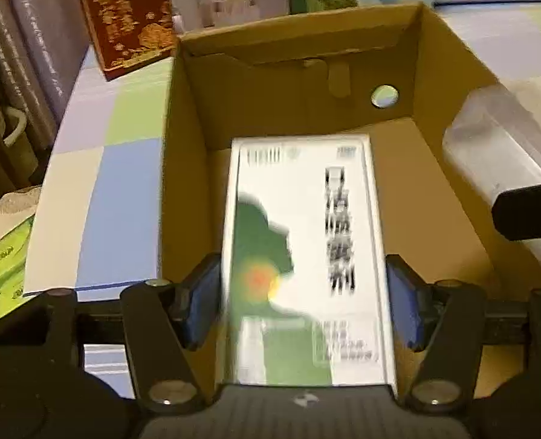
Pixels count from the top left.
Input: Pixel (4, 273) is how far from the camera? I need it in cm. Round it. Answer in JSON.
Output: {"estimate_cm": 58}
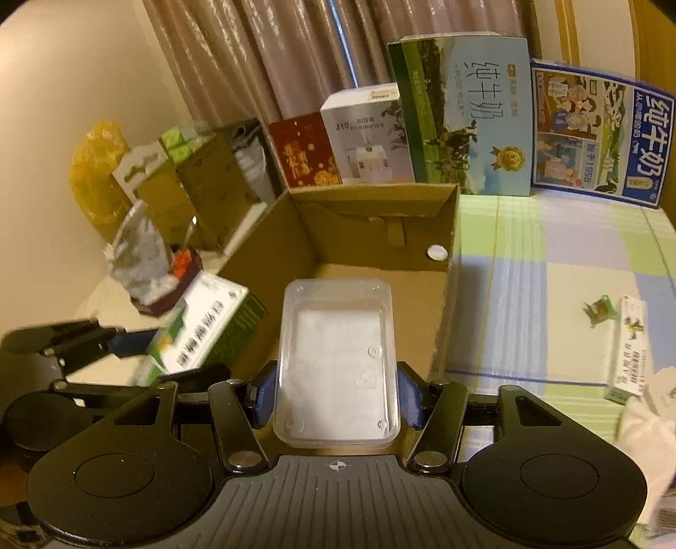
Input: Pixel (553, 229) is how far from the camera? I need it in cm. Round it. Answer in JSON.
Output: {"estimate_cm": 38}
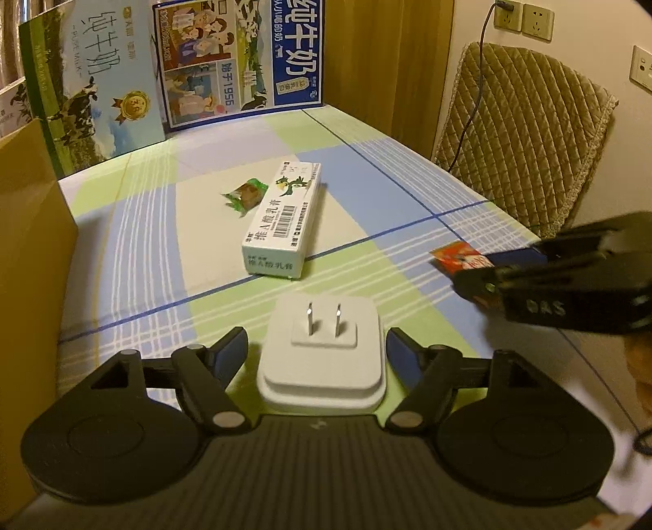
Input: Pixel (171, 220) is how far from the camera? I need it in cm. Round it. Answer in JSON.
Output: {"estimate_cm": 26}
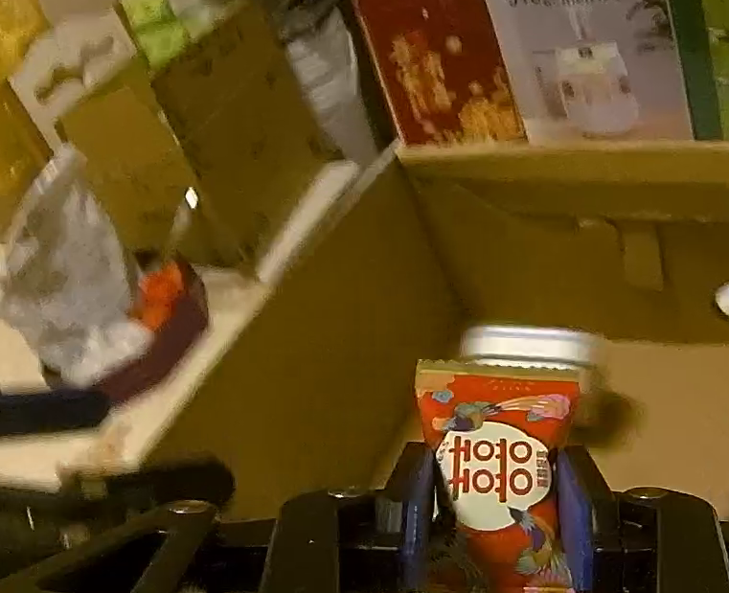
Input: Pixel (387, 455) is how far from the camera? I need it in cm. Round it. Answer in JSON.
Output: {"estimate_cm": 39}
